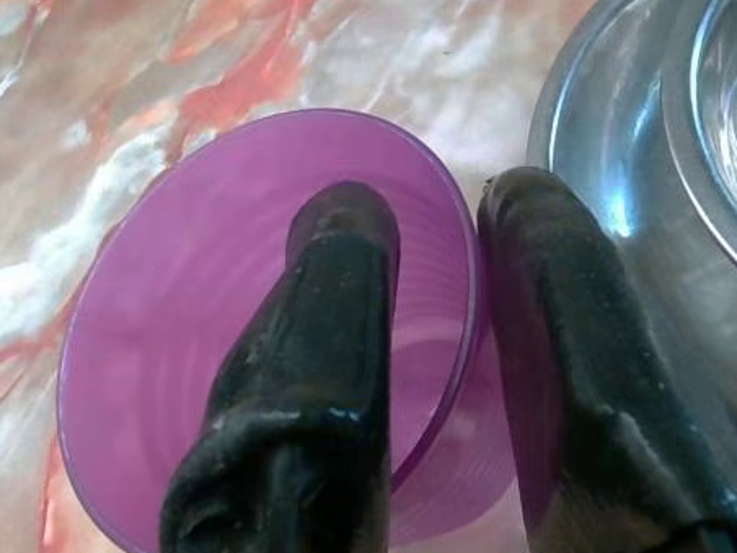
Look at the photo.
Looking at the spot at x=48, y=64 and the spot at x=520, y=8, what sits nearer the lens is the spot at x=520, y=8.
Looking through the camera, the spot at x=695, y=49 is about 0.12 metres away.
Between the spot at x=264, y=74 and the spot at x=4, y=88, the one that lies farther from the camera is the spot at x=4, y=88.
The depth of the spot at x=137, y=142 is 0.31 metres.
